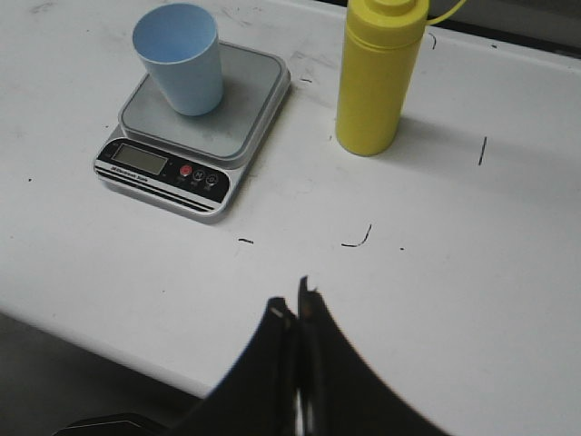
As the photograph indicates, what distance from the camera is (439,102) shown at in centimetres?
50.4

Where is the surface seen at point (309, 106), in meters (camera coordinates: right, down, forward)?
(0.024, -0.114, 0.507)

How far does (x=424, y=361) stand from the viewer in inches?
14.69

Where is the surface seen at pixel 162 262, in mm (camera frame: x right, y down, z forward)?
(-119, 52, 422)

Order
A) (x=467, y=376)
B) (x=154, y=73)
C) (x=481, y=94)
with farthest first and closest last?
(x=481, y=94) > (x=154, y=73) > (x=467, y=376)

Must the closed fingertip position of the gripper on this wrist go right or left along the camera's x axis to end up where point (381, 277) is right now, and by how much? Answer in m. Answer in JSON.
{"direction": "right", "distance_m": 0.083}

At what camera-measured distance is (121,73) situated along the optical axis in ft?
1.773

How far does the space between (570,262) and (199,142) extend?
0.364 meters

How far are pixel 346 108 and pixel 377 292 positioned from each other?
0.174m

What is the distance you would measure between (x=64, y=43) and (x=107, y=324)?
0.374 meters

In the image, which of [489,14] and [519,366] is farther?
[489,14]

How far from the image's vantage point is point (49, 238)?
1.436 ft

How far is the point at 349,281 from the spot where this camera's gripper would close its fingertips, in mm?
300

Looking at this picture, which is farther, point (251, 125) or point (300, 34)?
point (300, 34)

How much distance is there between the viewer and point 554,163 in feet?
1.512

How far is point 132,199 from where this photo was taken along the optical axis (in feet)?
1.496

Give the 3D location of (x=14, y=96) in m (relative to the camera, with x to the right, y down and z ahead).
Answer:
(-0.320, -0.129, 0.527)

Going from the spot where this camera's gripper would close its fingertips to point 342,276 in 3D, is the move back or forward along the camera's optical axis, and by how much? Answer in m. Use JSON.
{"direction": "forward", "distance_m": 0.295}

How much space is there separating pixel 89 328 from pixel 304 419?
0.356m

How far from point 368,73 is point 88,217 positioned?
301 mm

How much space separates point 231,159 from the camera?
17.05 inches

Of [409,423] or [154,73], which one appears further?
[154,73]

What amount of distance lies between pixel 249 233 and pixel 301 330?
13.52 inches

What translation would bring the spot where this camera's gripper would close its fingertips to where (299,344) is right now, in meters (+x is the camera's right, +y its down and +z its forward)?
(-0.001, -0.004, -0.025)

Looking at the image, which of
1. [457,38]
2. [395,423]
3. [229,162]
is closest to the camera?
[395,423]

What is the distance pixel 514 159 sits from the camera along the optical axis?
0.465 m

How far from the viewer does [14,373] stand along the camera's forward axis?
106.1cm
